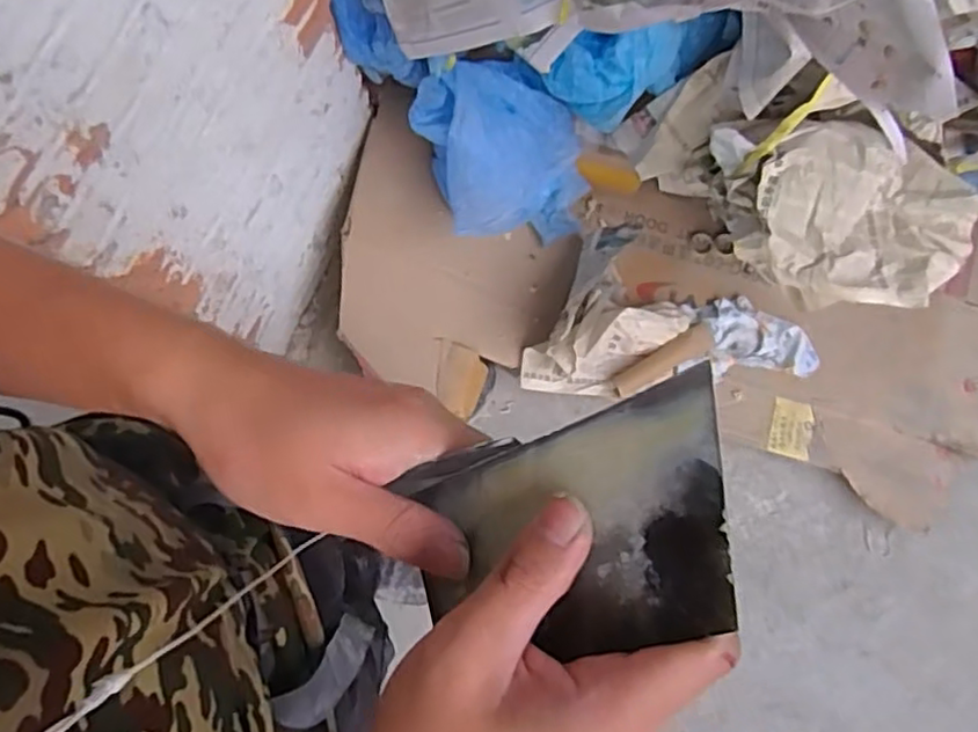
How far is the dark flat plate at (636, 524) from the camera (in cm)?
25.1
